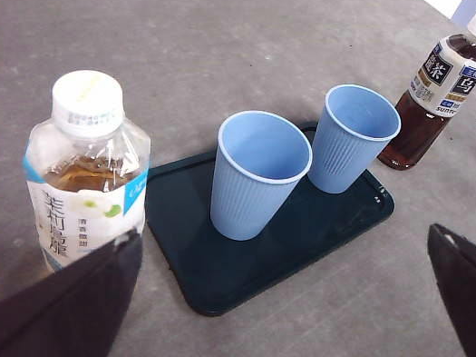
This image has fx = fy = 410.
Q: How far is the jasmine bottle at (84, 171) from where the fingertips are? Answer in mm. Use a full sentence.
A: The gap between the jaw tips and the jasmine bottle at (84, 171) is about 132 mm.
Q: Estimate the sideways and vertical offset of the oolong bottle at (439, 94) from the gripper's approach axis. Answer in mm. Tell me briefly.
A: Move the gripper 173 mm right and 44 mm down.
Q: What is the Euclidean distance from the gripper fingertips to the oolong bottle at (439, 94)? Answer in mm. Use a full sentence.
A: From the end effector fingertips to the oolong bottle at (439, 94) it is 394 mm.
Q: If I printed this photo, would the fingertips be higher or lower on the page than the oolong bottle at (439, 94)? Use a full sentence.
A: In the photo, the fingertips appear lower than the oolong bottle at (439, 94).
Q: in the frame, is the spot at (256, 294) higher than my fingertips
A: No.
